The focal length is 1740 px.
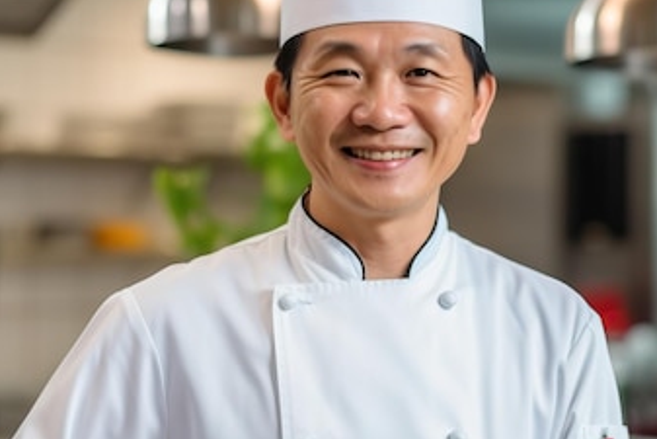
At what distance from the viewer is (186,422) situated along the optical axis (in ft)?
6.28

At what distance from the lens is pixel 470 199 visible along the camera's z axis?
22.5 feet

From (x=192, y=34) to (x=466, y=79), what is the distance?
1422mm

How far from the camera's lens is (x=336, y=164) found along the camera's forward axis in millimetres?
1878

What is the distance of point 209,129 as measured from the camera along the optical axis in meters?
6.65

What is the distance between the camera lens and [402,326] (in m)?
1.95

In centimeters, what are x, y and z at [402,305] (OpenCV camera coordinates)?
(8, 10, 196)

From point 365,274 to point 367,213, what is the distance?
100 millimetres

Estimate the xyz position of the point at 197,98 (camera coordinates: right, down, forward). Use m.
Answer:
(-0.52, -0.48, 6.97)

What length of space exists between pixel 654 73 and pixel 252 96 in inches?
159

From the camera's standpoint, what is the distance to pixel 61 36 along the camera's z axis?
6.55 meters

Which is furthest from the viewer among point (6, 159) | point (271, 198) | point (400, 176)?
point (6, 159)

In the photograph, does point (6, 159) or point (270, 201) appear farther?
point (6, 159)

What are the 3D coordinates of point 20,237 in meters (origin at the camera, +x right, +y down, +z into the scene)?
(-1.11, 0.06, 6.30)

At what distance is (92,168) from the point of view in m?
6.62

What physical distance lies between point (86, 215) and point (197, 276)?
4.69m

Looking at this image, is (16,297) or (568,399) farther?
(16,297)

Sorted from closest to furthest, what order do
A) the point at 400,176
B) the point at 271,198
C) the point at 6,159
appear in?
1. the point at 400,176
2. the point at 271,198
3. the point at 6,159

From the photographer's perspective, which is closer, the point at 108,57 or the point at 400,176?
the point at 400,176

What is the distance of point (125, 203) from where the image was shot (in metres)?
6.72

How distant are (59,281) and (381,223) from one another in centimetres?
477

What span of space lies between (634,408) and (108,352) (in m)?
4.39

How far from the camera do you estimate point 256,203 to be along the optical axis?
23.3ft
